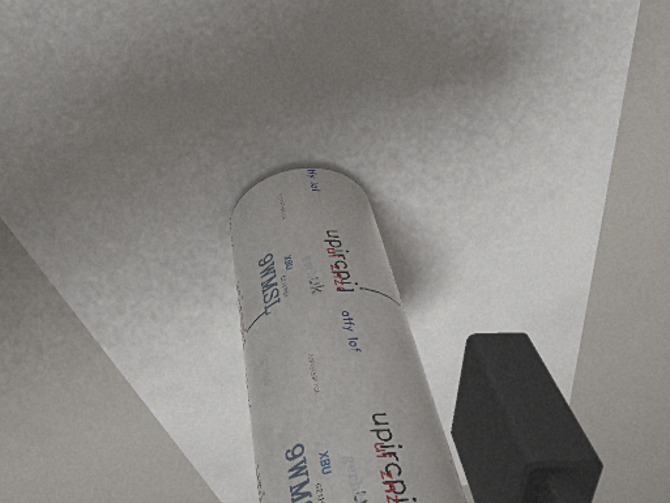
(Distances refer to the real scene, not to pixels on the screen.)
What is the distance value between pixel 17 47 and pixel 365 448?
0.477 ft

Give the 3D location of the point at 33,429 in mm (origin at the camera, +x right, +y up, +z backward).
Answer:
(-154, -91, -331)

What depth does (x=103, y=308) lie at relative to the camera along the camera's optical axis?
0.272 metres

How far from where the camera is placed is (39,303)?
26.4 cm

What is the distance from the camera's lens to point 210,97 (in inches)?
8.15

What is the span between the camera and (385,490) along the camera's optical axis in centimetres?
15.5

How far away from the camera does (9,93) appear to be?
0.630 feet

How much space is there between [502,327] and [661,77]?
0.140 m

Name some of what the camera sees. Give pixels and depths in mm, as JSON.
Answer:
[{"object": "can", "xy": [336, 374], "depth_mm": 175}]

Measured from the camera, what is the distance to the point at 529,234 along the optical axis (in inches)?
11.27

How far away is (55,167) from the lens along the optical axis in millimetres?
215

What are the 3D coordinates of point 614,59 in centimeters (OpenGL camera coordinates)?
(9.2, 6.4, -22.7)

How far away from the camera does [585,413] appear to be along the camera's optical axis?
424 mm
